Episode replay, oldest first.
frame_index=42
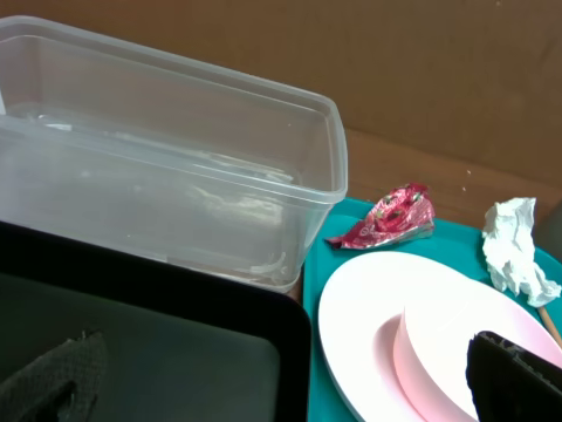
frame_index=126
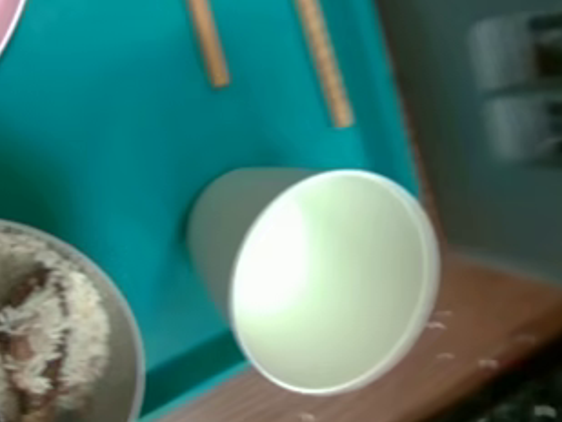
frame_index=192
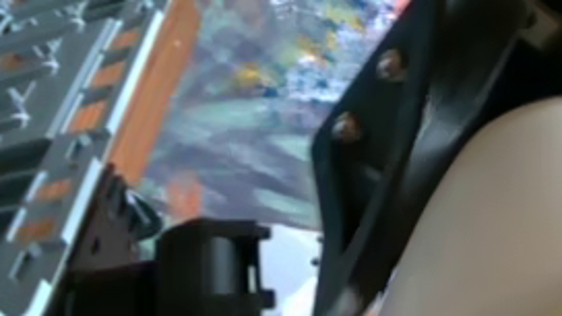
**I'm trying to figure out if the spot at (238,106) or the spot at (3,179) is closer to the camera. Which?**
spot at (3,179)

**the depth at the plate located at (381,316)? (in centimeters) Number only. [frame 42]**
30.2

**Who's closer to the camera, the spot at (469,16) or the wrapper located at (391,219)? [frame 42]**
wrapper located at (391,219)

